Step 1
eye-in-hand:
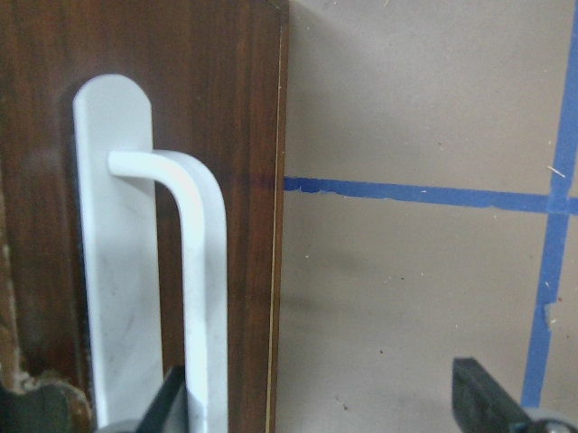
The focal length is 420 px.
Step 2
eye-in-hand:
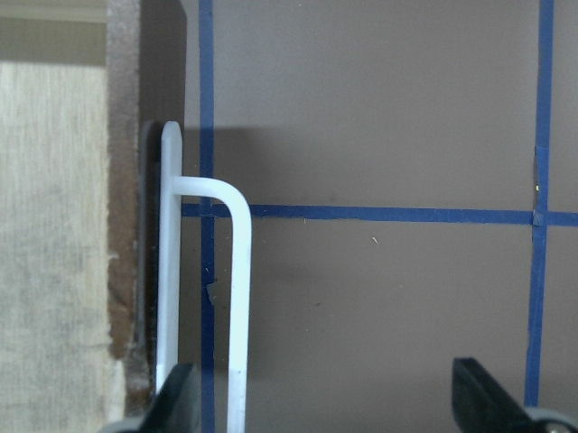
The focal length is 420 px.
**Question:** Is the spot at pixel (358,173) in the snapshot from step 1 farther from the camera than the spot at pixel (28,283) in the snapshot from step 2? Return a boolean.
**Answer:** true

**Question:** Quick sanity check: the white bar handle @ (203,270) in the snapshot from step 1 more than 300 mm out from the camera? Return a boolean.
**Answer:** false

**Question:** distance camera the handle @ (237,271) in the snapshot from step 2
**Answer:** 179 mm

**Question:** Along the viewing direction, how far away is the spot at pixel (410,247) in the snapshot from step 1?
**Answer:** 252 mm

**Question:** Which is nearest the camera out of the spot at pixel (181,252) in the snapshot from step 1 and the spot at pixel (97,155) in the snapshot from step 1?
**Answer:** the spot at pixel (97,155) in the snapshot from step 1

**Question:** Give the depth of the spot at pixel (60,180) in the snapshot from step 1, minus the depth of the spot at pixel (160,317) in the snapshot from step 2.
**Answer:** -40 mm

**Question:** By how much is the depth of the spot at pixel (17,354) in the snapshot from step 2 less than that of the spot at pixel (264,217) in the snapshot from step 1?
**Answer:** 50 mm

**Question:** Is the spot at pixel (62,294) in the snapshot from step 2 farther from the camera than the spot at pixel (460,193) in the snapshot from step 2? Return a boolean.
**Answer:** false

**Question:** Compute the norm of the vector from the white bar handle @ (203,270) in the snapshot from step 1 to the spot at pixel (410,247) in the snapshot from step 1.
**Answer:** 163 mm

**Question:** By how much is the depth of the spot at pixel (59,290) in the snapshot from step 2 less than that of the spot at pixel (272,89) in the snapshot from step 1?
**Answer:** 42 mm

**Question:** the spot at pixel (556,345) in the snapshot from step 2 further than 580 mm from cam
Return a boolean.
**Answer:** false

